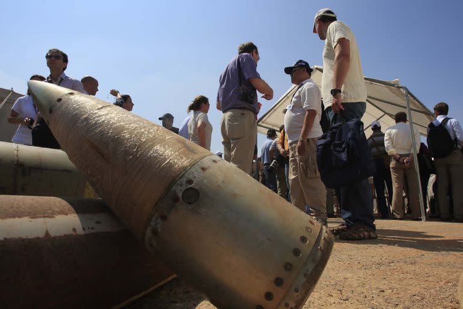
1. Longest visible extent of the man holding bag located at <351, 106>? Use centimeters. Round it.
In real life, the man holding bag located at <351, 106> is about 180 centimeters long.
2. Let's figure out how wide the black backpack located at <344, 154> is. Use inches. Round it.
The breadth of the black backpack located at <344, 154> is about 16 inches.
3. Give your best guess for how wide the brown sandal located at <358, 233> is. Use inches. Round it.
The estimated width of the brown sandal located at <358, 233> is 5 inches.
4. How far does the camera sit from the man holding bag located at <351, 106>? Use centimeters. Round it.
The man holding bag located at <351, 106> lies at roughly 352 centimeters from the camera.
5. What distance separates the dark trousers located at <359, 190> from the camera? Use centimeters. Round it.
From the viewpoint of this photo, the dark trousers located at <359, 190> is 343 centimeters away.
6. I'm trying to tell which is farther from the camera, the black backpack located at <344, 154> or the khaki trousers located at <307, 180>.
Between the khaki trousers located at <307, 180> and the black backpack located at <344, 154>, the one that lies farther from the camera is the khaki trousers.
